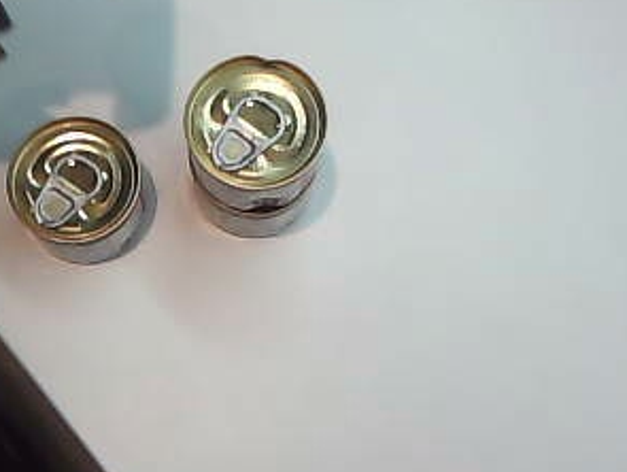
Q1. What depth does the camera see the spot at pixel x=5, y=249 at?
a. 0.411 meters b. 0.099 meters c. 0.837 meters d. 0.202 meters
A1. a

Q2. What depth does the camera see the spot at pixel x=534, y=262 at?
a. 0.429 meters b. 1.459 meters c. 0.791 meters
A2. a

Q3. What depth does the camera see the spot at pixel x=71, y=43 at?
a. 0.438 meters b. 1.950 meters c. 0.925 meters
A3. a

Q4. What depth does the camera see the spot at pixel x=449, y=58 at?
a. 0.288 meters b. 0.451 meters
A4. b

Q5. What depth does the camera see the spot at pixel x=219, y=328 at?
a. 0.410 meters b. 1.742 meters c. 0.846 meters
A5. a

